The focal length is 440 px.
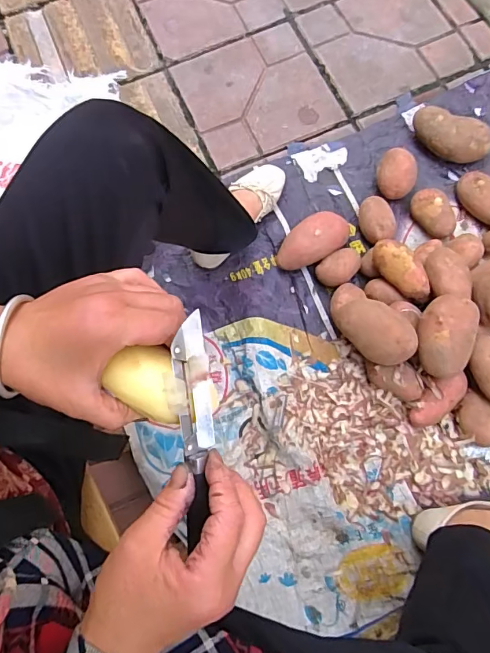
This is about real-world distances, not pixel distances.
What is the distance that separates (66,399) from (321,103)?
2.774ft

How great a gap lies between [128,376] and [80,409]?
0.124 ft

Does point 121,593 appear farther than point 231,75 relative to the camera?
No

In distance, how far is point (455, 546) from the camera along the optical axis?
57.8cm

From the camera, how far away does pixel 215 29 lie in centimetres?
95.7

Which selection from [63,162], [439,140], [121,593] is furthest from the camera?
[439,140]

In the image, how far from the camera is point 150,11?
1.00 meters

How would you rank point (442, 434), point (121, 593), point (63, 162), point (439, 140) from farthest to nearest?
point (439, 140)
point (442, 434)
point (63, 162)
point (121, 593)

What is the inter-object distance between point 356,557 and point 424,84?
35.44 inches

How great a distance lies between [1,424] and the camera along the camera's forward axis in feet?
1.27

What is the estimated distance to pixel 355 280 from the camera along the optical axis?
2.586 ft

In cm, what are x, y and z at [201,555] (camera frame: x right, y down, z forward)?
(-2.6, 13.3, 26.2)

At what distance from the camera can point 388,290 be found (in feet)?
2.43

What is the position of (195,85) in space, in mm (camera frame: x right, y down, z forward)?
(-105, -517, 936)

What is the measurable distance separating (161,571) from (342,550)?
514 mm

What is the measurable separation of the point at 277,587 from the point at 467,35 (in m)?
1.13

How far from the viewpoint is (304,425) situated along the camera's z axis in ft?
2.40

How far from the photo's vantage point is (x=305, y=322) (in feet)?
2.60

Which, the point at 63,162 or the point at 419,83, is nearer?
the point at 63,162

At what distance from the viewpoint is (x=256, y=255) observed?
82.8 centimetres

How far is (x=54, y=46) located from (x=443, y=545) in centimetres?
120.1

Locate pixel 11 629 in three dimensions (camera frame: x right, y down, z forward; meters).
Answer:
(-0.151, 0.196, 0.295)

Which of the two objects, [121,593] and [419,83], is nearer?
[121,593]
